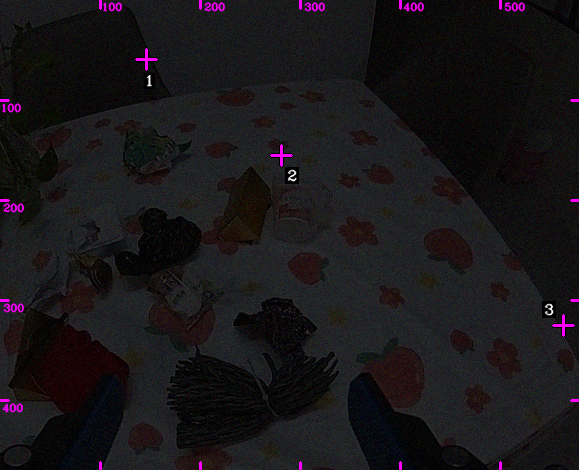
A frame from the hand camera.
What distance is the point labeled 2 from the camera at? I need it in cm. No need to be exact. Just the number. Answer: 63
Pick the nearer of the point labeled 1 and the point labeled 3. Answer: point labeled 1
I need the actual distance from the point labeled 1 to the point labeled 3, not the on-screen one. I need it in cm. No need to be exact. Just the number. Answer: 181
